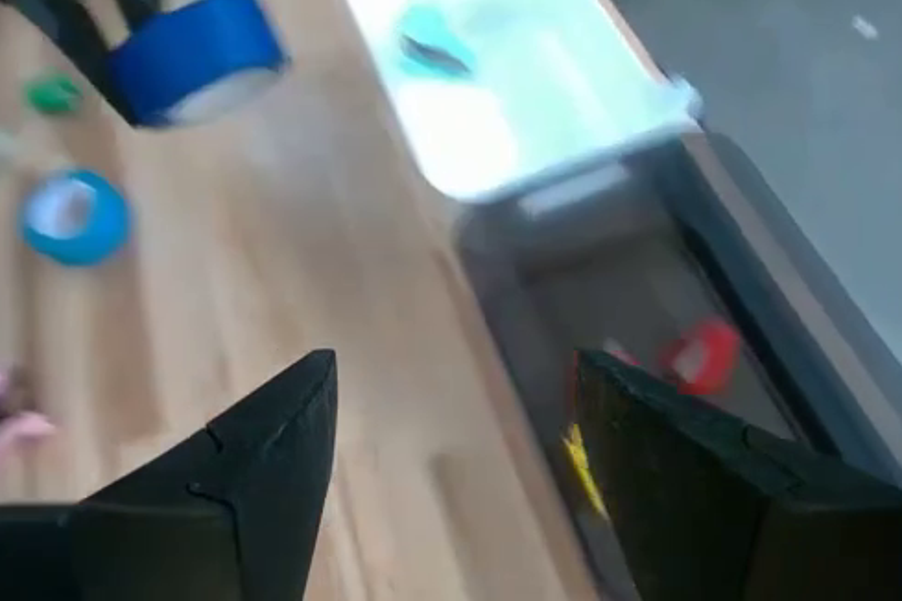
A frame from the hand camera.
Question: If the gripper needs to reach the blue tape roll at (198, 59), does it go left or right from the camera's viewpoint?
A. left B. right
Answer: A

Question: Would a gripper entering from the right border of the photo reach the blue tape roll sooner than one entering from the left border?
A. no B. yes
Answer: A

